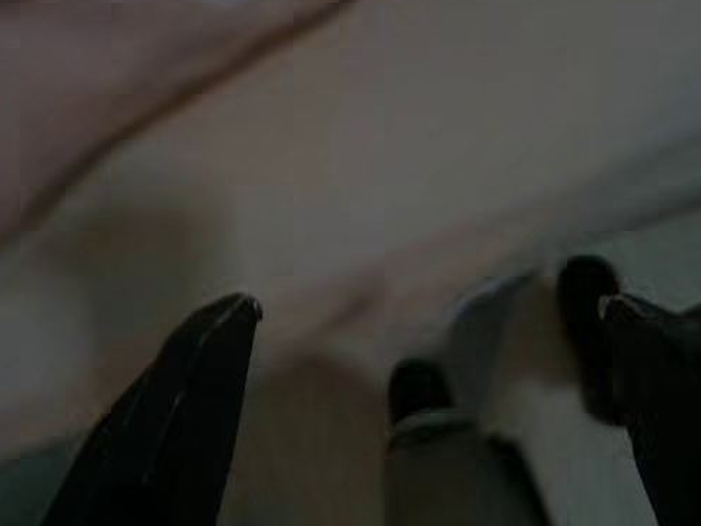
From the camera's viewpoint, the closer of point (636, 47) and point (181, 441) is point (181, 441).
Point (294, 215) is at a depth of 24.0 cm.
The z-distance from the camera to point (27, 157) is 21.4 cm.
The depth of point (104, 163) is 21.6 cm.
